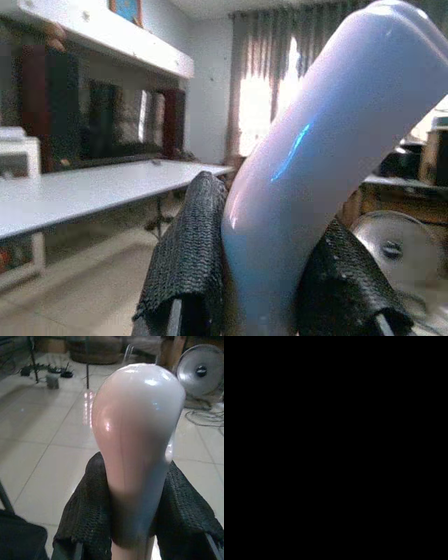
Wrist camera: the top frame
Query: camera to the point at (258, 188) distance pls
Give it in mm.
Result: 64
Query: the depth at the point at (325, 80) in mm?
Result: 64
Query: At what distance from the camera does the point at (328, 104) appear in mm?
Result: 61
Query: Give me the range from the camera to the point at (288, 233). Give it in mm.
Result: 61
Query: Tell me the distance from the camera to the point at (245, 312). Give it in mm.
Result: 66
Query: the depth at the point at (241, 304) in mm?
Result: 66
